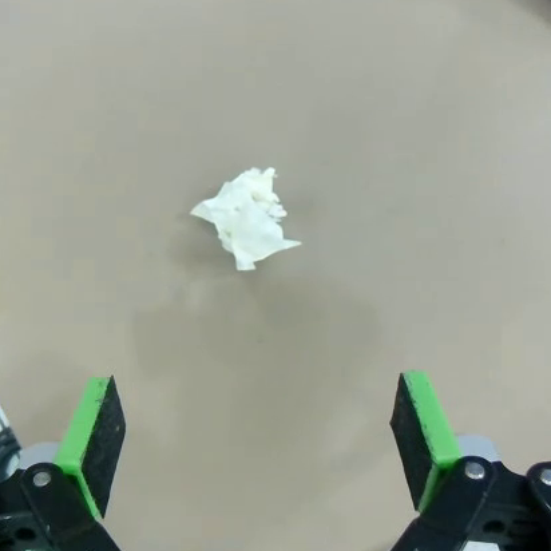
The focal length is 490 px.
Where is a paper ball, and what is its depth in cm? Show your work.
Pixel: (248, 222)
Opposite edges: (227, 182), (266, 256)
Size in pixels = sqrt((266 - 227)^2 + (256 - 182)^2) = 84 px
Physical size: about 5.5 cm
Depth = focal length * physical size / size in pixels = 490 * 5.5 / 84 = 32.1 cm
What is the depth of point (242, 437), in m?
0.322
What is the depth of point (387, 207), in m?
0.326
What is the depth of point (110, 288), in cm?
31.9
